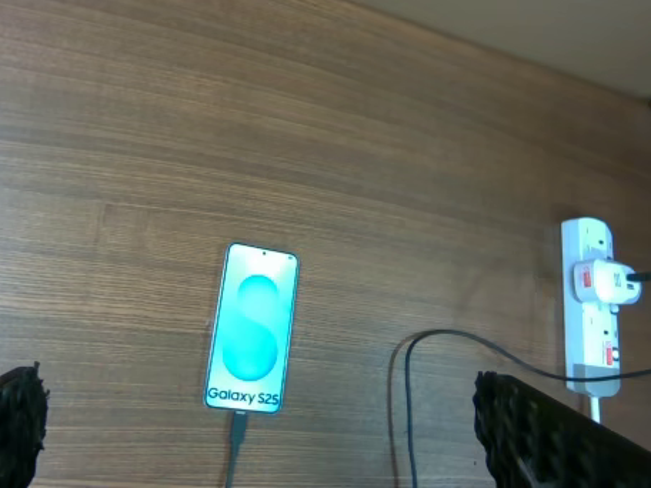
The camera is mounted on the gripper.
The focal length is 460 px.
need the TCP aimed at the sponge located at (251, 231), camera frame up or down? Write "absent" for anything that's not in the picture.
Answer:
absent
